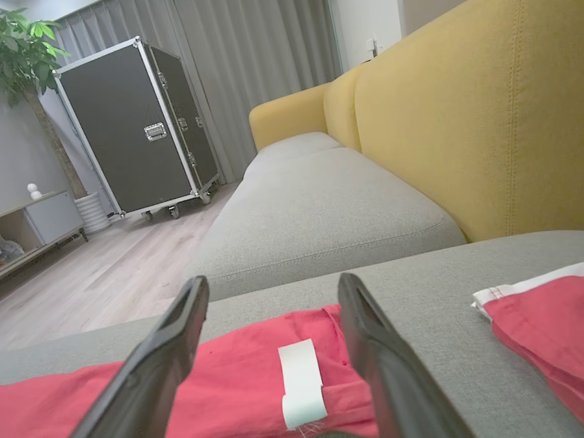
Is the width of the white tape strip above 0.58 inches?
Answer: yes
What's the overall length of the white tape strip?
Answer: About 2.2 inches, I think.
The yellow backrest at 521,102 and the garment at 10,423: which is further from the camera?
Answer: That's the yellow backrest.
